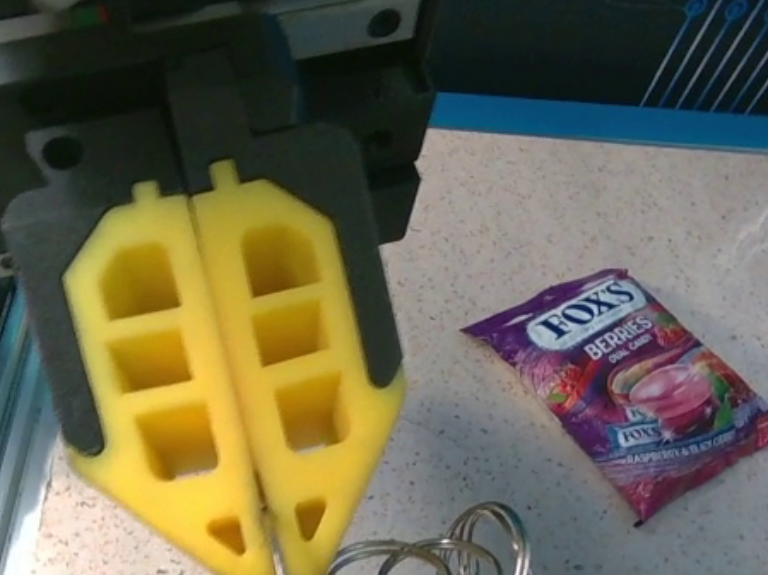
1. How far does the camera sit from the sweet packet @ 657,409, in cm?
Somewhere near 40.1 centimetres.
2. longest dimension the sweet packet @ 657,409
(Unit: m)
around 0.162 metres
